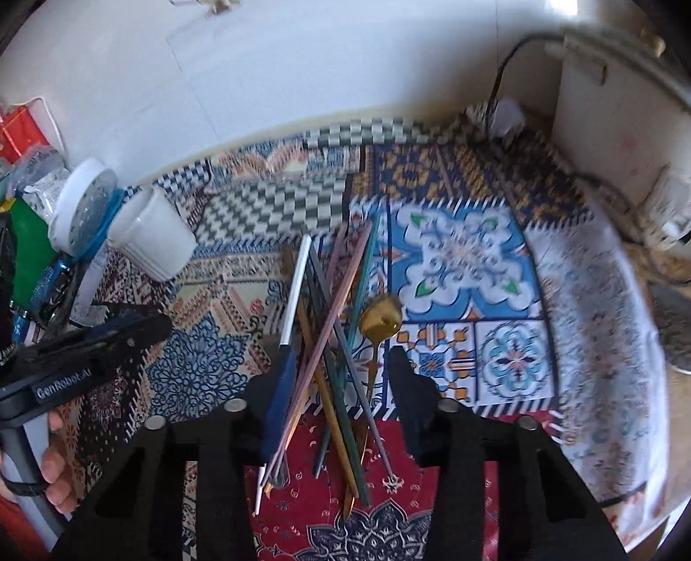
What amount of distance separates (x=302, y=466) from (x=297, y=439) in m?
0.022

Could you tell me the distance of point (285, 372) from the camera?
0.101 meters

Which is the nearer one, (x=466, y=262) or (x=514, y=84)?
(x=466, y=262)

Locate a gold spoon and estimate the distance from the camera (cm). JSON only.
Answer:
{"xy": [381, 319], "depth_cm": 20.9}

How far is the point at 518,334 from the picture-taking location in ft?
0.582

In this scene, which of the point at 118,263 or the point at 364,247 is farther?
the point at 118,263

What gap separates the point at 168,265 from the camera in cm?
27.5

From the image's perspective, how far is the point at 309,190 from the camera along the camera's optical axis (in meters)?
0.308

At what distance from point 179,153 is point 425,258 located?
0.450 m

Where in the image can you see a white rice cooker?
[625,127]

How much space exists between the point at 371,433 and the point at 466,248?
17.3 cm

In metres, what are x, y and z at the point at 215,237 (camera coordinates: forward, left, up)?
(0.308, 0.161, 0.054)

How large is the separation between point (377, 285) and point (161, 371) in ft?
0.761

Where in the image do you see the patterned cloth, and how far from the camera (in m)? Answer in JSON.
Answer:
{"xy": [456, 260], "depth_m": 0.226}

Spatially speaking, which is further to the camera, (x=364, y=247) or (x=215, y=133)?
(x=215, y=133)

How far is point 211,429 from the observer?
0.065 meters

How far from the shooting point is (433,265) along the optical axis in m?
0.229

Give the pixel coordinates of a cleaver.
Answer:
(678,330)

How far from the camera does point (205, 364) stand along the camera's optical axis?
220 mm

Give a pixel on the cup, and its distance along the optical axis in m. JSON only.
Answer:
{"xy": [153, 242], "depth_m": 0.245}

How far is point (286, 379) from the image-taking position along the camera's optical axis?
0.100 m

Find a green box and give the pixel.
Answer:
[29,255]

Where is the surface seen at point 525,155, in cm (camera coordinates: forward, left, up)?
(25.0, -21.5, 15.1)
